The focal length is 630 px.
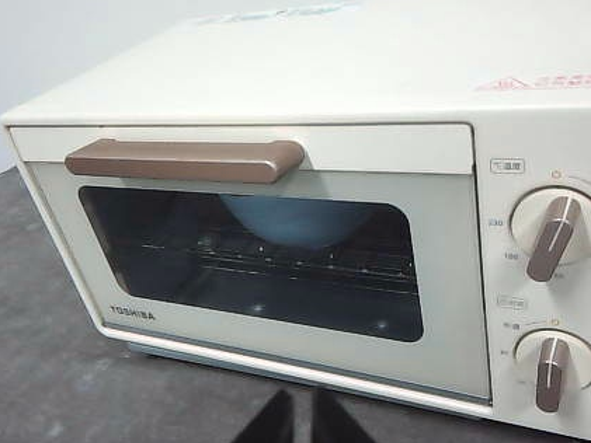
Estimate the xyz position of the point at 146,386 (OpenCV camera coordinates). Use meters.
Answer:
(-0.109, 0.121, 0.458)

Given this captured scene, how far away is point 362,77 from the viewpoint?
0.315m

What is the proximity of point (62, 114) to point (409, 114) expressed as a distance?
0.210 metres

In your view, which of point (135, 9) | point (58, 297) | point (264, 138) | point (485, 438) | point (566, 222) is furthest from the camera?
point (135, 9)

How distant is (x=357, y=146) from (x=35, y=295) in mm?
435

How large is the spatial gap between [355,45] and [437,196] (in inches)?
4.93

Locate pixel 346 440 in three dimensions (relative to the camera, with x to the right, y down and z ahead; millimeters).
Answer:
(8, 34, 95)

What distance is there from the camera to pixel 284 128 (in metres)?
0.300

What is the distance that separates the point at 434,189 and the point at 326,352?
0.141 metres

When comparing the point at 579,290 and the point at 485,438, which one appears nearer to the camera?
the point at 579,290

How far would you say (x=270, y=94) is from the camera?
32.1 cm

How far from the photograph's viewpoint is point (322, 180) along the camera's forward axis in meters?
0.307

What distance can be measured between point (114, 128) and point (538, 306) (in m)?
0.239

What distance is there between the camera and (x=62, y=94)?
40.9cm

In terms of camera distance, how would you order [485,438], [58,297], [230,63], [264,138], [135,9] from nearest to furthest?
[264,138], [485,438], [230,63], [58,297], [135,9]

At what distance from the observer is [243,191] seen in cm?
33.6

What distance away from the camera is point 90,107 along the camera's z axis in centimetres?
36.9

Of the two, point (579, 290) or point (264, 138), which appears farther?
point (264, 138)

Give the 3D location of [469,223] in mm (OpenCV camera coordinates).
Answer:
(78, 1, 284)

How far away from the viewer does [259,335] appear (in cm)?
40.0

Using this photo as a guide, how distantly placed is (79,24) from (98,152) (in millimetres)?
556

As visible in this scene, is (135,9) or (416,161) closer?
(416,161)

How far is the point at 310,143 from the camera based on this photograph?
0.298 meters
